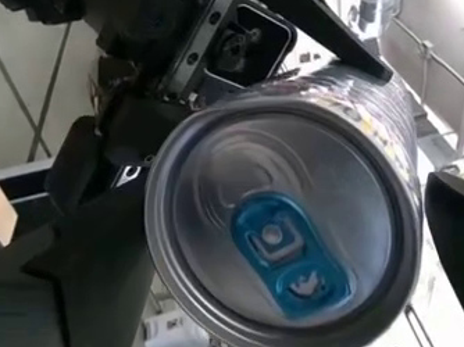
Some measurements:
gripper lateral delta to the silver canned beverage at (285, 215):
left by 5mm
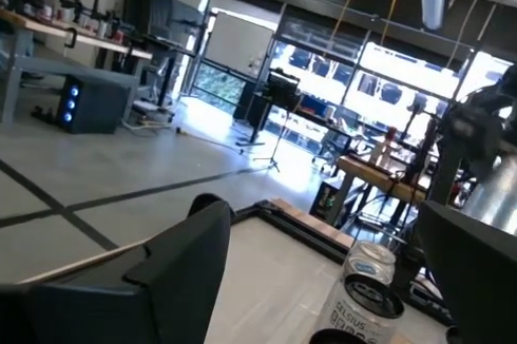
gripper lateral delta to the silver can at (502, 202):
right by 211mm
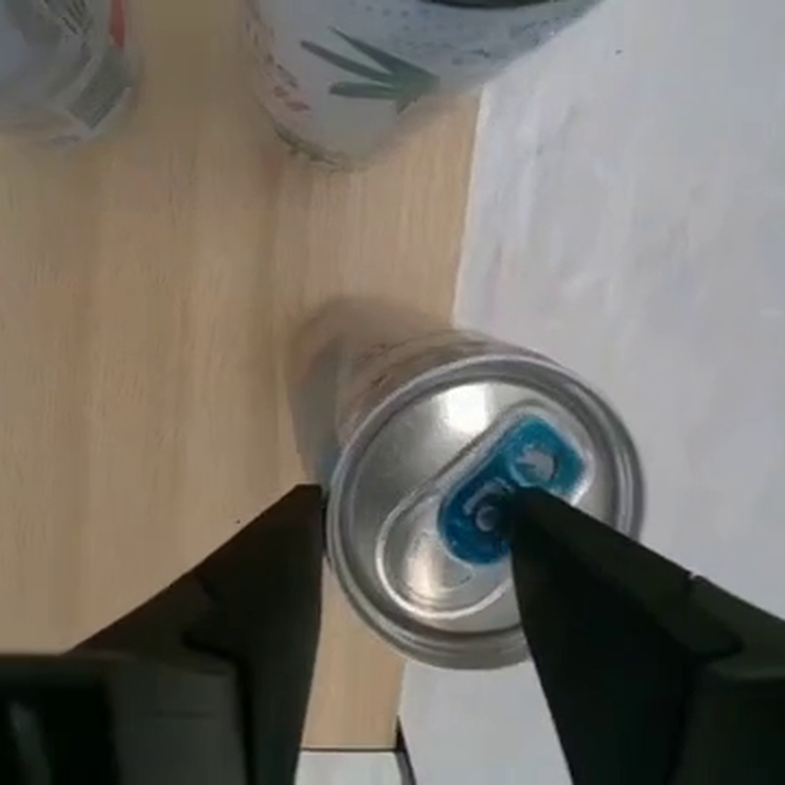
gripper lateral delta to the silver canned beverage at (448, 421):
right by 4mm
